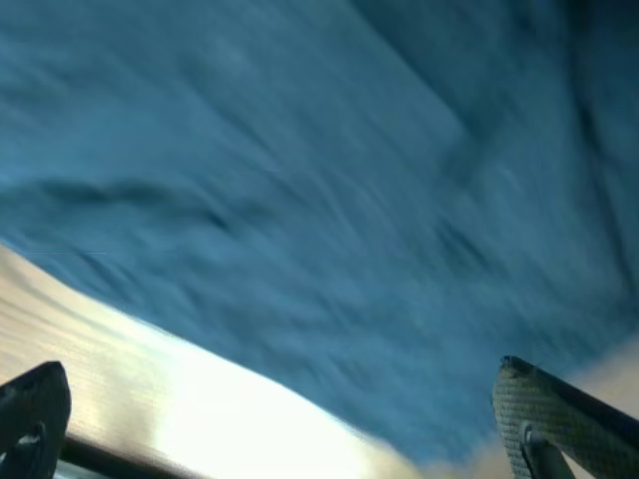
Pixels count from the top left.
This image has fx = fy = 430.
How far in front of the end effector tip, along its axis, is the navy cloth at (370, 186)? Answer: About 14.2 centimetres.
How far do the fingertips need to slide left or right to match up with the navy cloth? Answer: Right: 4.7 centimetres.
